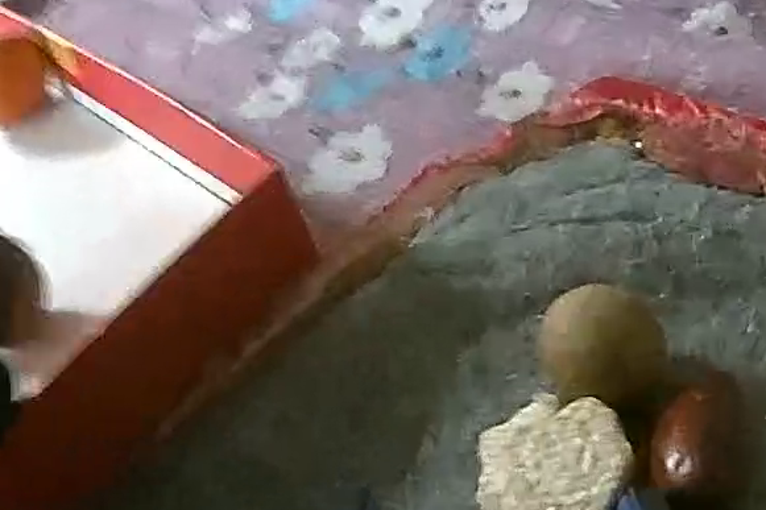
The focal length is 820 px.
### A curtain is lowered over the photo from its top edge. Which of the brown fruit at 603,343 or the orange fruit at 9,74 gets covered first?
The orange fruit

### Suppose the brown fruit at 603,343 and the orange fruit at 9,74 were shifted, keeping their distances from the camera, so it looked straight through both. Which would be in front, the orange fruit at 9,74 or the brown fruit at 603,343?
The brown fruit

### Which direction, right or left, is a sideways-moving arm going if it passes over the brown fruit at 603,343 before the orange fruit at 9,74?
Left

